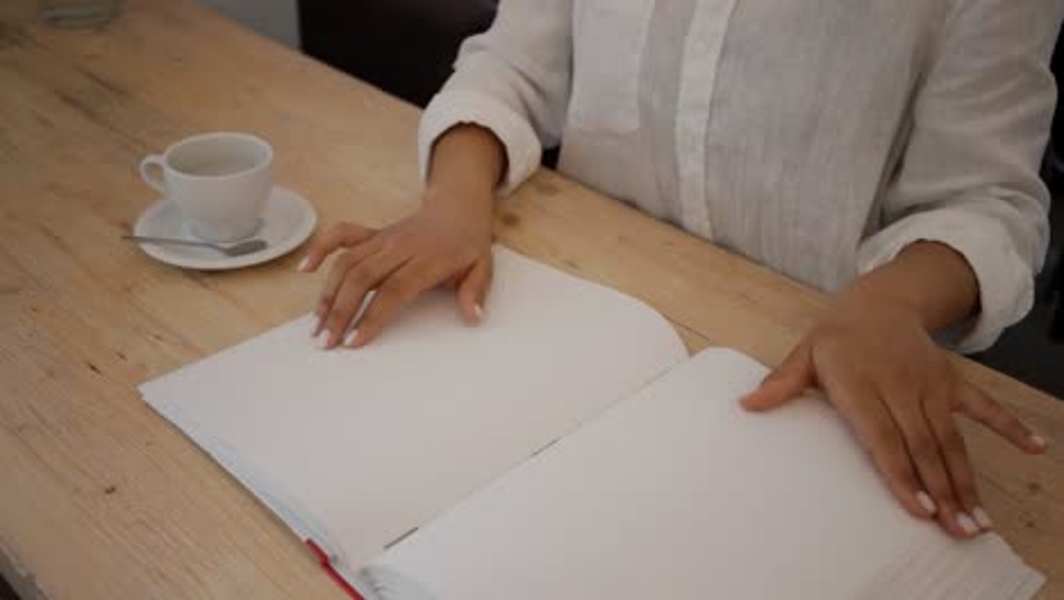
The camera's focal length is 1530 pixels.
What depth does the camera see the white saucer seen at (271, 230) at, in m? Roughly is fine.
1.25 metres

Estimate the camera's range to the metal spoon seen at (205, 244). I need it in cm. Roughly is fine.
122 centimetres

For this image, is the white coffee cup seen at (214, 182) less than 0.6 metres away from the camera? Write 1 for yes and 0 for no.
0

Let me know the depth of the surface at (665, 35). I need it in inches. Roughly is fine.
52 inches

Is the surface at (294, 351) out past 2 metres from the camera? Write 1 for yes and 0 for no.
0

